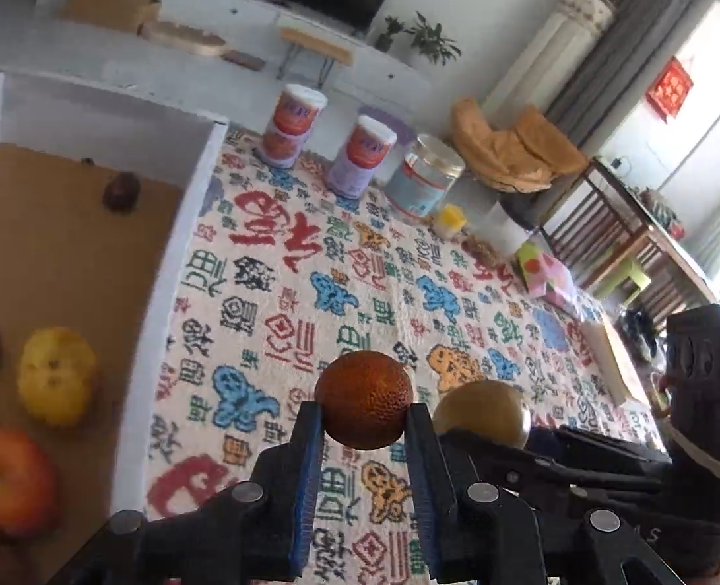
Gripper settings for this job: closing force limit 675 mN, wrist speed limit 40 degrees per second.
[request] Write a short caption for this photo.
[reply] Robot gripper holding an orange fruit
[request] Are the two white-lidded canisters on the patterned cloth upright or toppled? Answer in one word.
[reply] Upright
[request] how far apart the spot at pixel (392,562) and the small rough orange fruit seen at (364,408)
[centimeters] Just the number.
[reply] 24.3
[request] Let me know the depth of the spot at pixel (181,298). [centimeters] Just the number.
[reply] 35.2
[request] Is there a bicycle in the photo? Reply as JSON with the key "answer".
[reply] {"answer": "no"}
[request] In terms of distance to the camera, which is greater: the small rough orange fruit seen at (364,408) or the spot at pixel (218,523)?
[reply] small rough orange fruit seen at (364,408)
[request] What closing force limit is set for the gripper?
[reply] The closing force limit is set to 675 mN.
